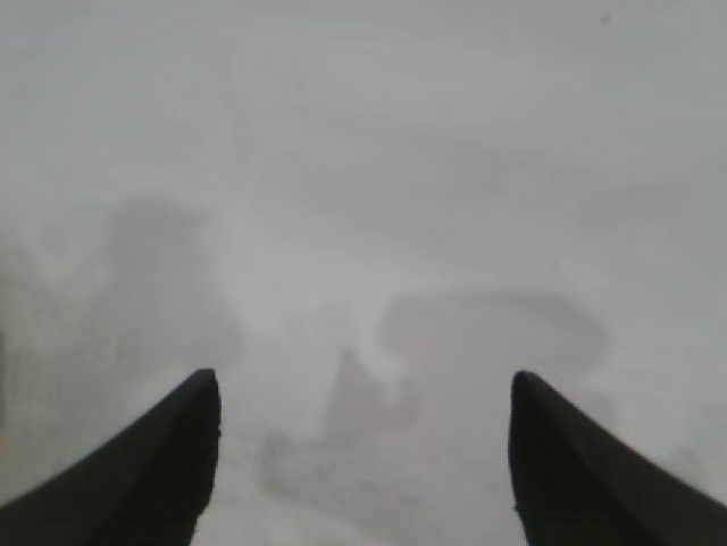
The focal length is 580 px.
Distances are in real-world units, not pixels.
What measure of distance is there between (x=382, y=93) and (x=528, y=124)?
0.07 meters

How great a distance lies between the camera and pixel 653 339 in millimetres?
219

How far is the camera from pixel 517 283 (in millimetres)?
233

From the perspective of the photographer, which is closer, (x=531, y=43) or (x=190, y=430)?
(x=190, y=430)

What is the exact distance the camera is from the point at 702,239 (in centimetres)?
22.4

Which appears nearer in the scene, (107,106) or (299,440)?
(299,440)

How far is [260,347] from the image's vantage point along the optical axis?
0.25 m

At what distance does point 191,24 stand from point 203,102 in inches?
1.81

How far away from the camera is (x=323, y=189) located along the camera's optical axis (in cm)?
26.0

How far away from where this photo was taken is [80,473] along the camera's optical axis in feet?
0.27

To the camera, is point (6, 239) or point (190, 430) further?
point (6, 239)

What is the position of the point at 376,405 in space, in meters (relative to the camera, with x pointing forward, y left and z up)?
(0.232, -0.004, -0.058)

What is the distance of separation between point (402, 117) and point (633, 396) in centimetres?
14.7

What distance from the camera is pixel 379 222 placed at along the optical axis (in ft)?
0.82

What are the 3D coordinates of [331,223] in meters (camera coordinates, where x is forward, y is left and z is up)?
(0.255, 0.016, 0.016)

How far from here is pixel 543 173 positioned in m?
0.24

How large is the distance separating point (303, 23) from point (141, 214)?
12.1 cm

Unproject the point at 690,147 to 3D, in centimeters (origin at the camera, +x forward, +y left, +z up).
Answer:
(23.4, -12.8, 4.5)

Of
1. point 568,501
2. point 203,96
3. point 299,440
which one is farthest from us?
point 203,96

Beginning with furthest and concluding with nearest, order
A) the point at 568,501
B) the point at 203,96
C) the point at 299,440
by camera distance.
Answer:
the point at 203,96, the point at 299,440, the point at 568,501

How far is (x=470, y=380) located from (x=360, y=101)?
5.26 inches

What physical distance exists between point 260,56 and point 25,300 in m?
0.16

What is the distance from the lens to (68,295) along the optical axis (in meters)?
0.27
